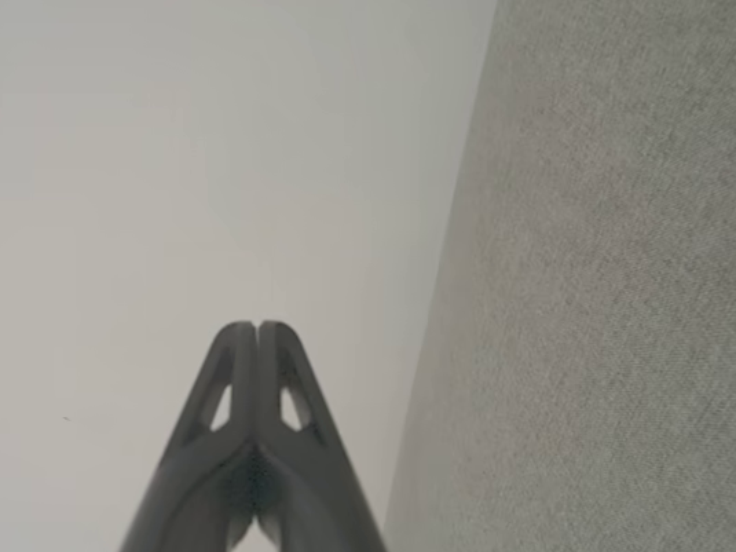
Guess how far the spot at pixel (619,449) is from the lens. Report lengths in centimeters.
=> 23.9 centimeters
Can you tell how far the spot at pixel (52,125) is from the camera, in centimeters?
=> 48.7 centimeters
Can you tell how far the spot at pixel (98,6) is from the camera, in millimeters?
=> 454 millimeters
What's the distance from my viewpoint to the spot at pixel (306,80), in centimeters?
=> 52.2 centimeters
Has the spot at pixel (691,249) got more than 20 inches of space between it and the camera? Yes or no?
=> No
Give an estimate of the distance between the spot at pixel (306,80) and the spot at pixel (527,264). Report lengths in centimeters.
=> 28.5 centimeters
